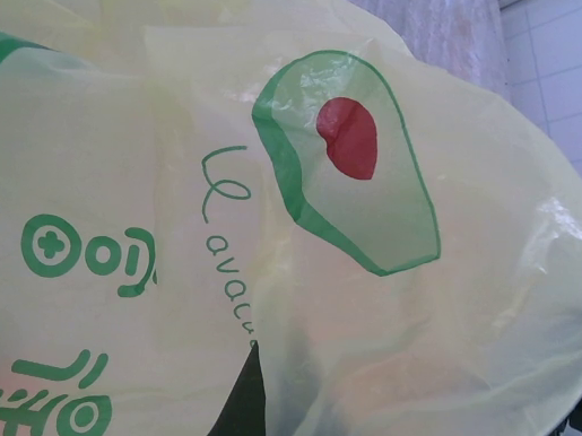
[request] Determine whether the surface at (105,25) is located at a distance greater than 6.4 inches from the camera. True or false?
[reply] true
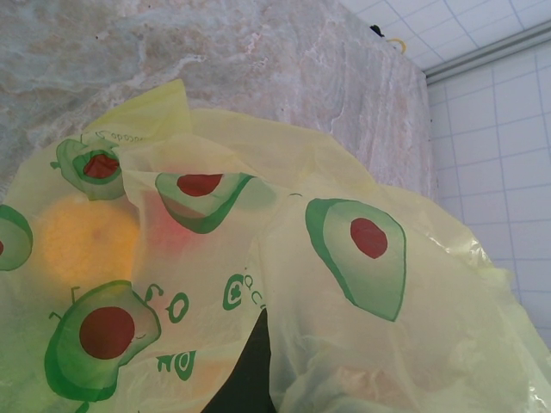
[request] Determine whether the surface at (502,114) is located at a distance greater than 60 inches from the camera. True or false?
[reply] false
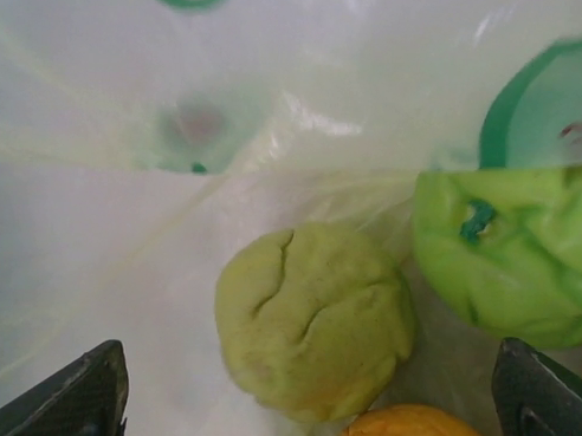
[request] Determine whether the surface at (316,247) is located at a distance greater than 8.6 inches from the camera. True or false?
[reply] false
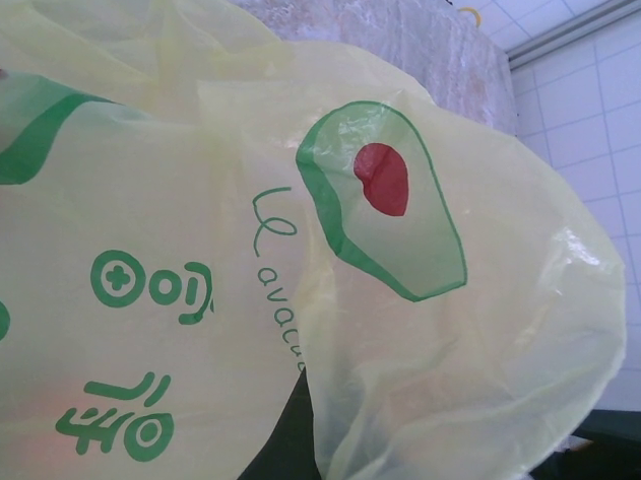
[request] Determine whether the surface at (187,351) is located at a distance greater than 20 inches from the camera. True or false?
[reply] false
